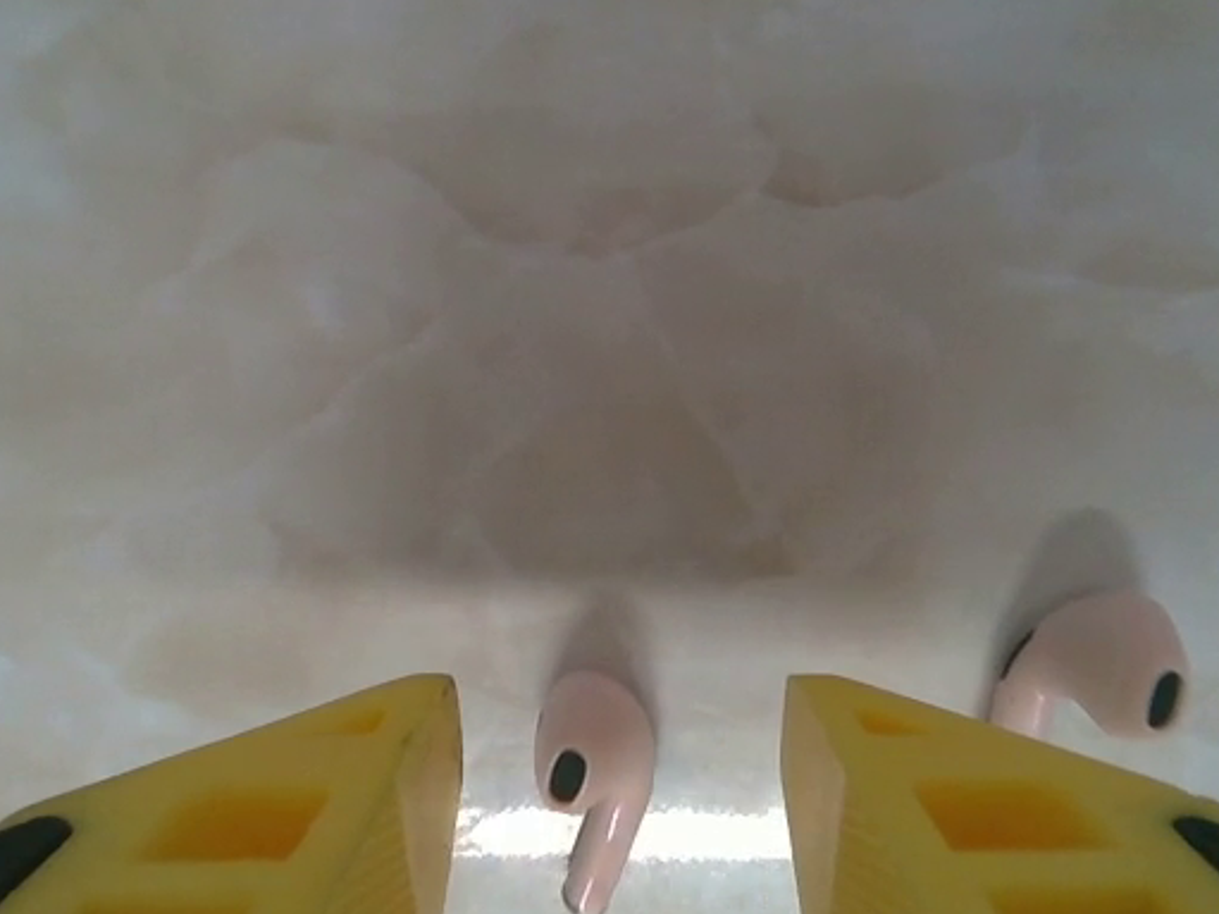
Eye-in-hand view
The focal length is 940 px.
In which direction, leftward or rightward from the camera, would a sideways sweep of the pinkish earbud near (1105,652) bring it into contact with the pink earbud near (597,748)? leftward
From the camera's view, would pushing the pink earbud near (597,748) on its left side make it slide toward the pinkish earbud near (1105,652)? yes
